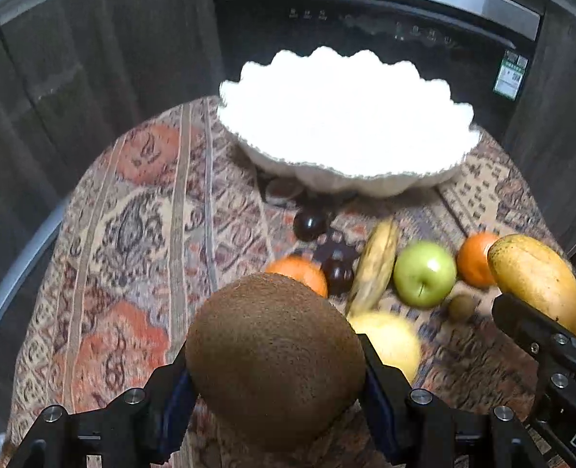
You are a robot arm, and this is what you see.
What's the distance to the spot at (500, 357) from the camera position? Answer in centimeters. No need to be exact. 18 centimeters
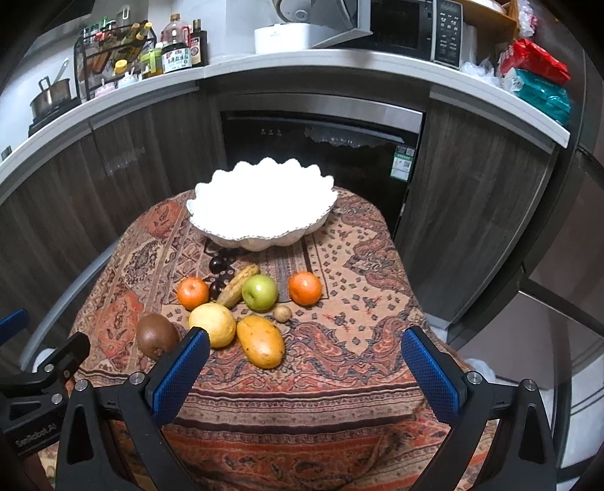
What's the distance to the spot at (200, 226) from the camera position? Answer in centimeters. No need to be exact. 35 centimeters
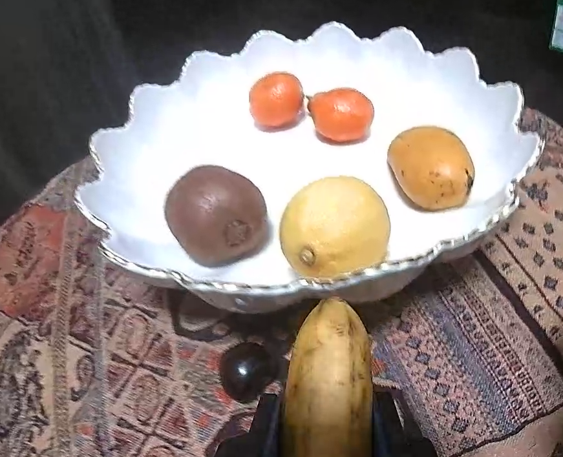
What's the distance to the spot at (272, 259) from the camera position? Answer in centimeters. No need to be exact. 23 centimeters
